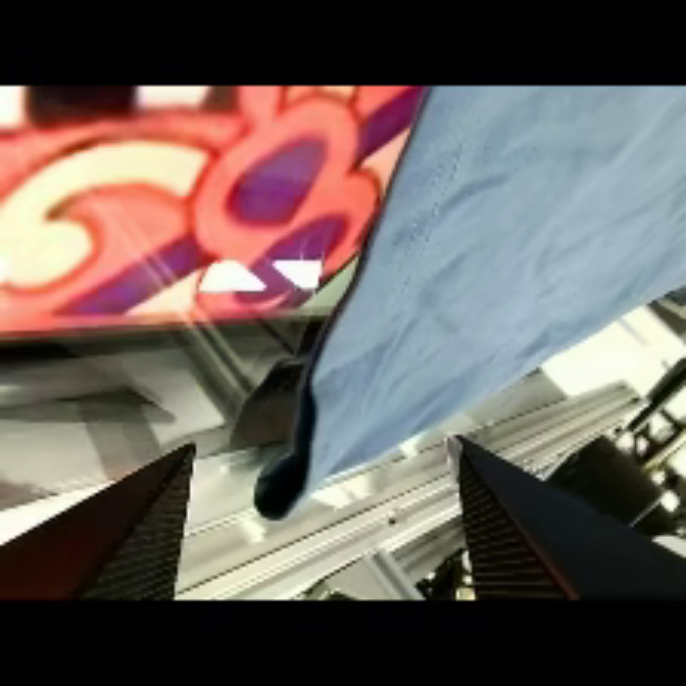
### Measure the spot at pixel 124,289 to the spot at pixel 304,292, straight line. Use inches. Answer in JSON.
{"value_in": 2.3}

### In this picture, how far from the camera is the spot at pixel 304,292 in inches? Answer in JSON.
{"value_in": 8.2}

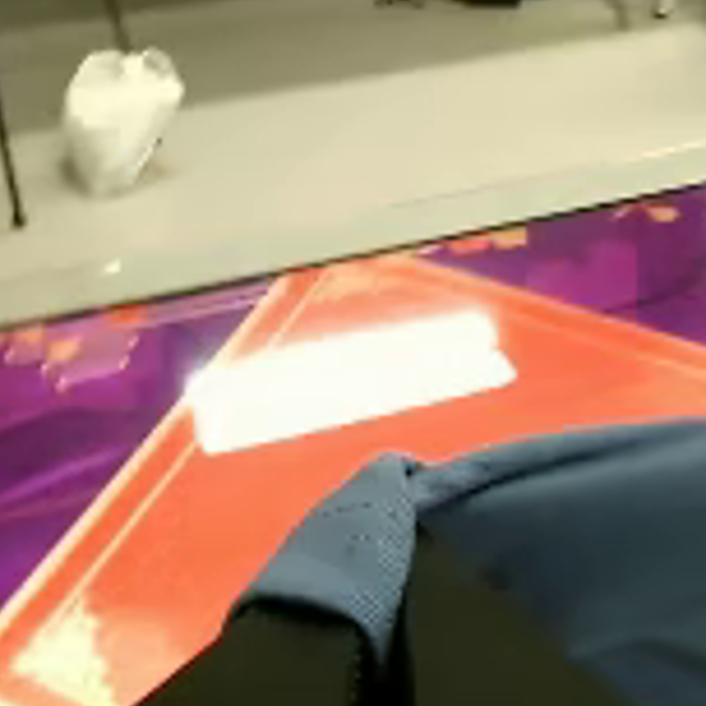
### Measure the spot at pixel 602,256 to the spot at pixel 491,297, straight line. Use inches. Answer in JSON.
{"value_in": 5.6}

### In this picture, how far from the camera is the spot at pixel 491,297 in inches? Answer in JSON.
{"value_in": 43.5}

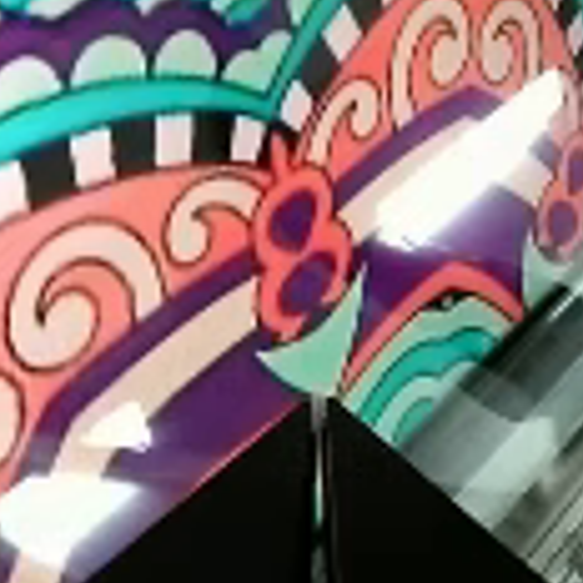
### Measure the spot at pixel 128,208 to the spot at pixel 2,218, straight line. Use inches. Answer in JSON.
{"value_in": 1.9}

### In this picture, how far from the camera is the spot at pixel 540,419 in inches? Answer in JSON.
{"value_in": 24.2}

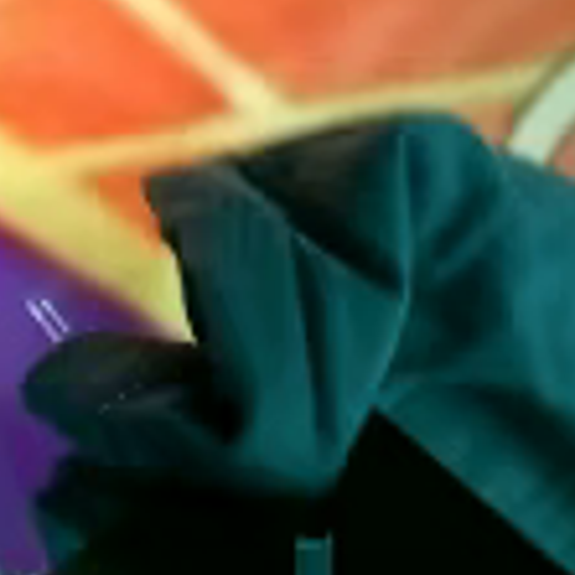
### Measure the spot at pixel 422,90 to the spot at pixel 28,323, straight line. Use inches. Answer in JSON.
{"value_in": 3.2}

### In this picture, how far from the camera is the spot at pixel 59,147 in inches? Answer in JSON.
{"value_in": 7.7}

